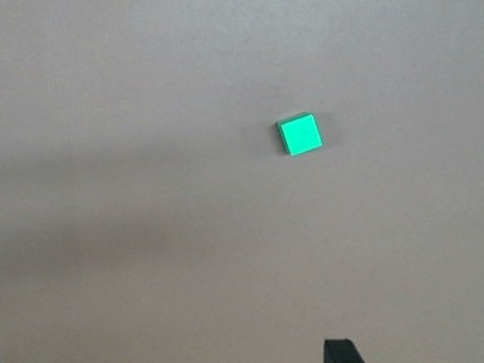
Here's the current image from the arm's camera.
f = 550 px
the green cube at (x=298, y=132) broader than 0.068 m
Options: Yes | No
No
